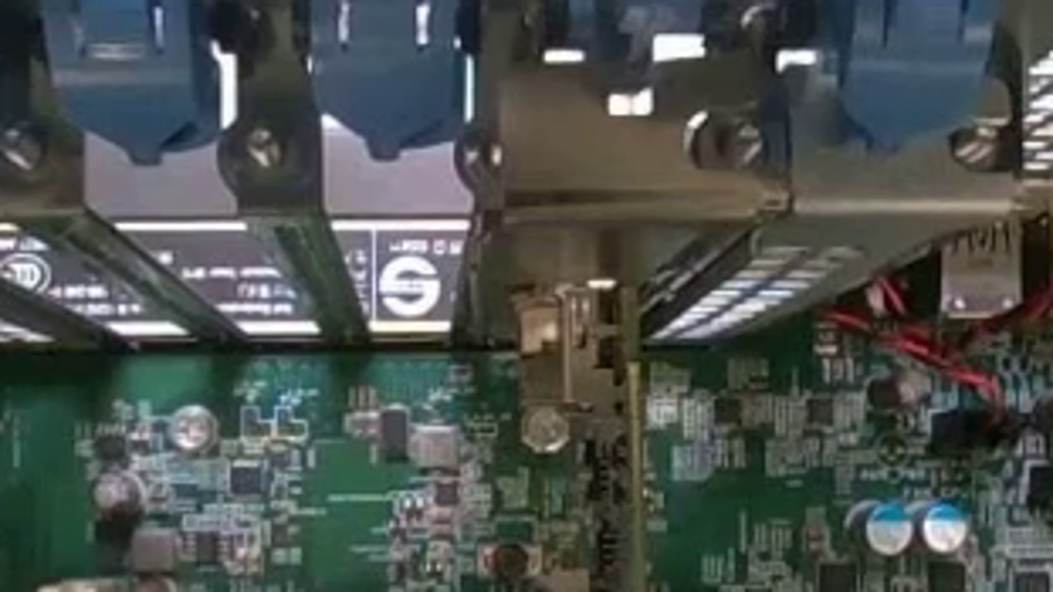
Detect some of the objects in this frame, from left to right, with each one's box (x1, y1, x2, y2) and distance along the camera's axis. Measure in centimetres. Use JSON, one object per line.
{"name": "cylindrical capacitor", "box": [846, 501, 918, 558], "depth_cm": 21.8}
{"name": "cylindrical capacitor", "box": [918, 501, 972, 558], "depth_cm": 21.7}

